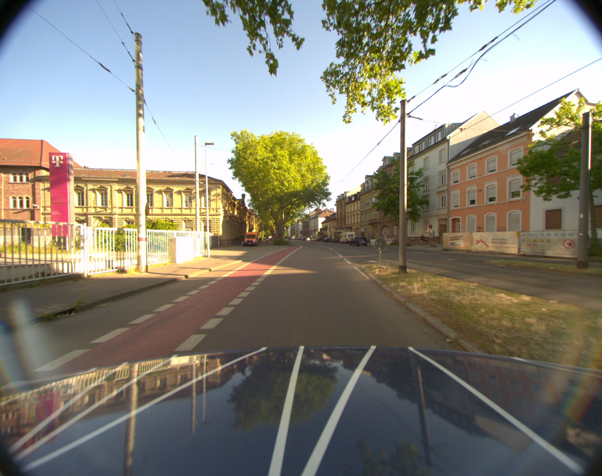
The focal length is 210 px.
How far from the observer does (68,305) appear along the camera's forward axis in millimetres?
5426

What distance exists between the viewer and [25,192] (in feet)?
97.2

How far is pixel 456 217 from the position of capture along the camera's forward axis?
1128 inches

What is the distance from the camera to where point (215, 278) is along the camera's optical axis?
935 cm

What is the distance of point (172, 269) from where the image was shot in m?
10.8

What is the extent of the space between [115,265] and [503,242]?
2632 cm

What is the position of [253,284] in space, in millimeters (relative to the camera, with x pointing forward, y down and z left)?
(7741, 1607, 1803)

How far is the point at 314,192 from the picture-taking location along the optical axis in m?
47.2

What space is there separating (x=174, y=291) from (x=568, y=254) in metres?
22.8

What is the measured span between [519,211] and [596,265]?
434 inches

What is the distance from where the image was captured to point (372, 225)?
5134cm

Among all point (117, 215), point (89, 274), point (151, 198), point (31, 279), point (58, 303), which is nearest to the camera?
point (58, 303)

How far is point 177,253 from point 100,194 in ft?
99.5

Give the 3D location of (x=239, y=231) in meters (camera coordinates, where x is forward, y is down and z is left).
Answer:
(52.90, -2.32, 15.73)

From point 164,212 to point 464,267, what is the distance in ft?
120

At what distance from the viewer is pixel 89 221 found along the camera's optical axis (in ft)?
100

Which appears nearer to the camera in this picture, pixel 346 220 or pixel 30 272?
pixel 30 272

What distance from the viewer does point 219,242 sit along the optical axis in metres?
32.5

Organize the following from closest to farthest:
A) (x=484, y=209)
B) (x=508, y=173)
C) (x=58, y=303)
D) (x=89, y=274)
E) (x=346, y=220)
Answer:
(x=58, y=303) → (x=89, y=274) → (x=508, y=173) → (x=484, y=209) → (x=346, y=220)

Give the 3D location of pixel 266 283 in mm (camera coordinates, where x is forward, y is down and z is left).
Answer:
(7792, 1593, 1325)

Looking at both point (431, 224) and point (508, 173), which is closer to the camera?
point (508, 173)

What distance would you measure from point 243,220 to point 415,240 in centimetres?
4031
